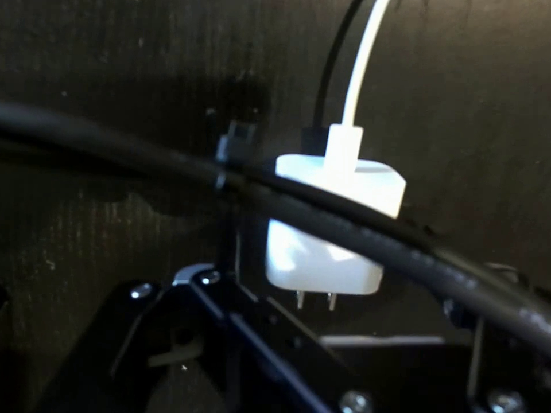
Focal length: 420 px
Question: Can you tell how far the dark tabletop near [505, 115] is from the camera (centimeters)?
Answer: 15.9 centimeters

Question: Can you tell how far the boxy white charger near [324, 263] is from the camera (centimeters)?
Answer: 13.6 centimeters

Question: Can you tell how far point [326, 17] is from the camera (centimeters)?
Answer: 13.7 centimeters

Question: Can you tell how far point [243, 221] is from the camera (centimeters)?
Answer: 16.4 centimeters

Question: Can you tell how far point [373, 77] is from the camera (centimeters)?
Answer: 14.8 centimeters

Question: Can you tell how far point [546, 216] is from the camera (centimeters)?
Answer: 18.0 centimeters

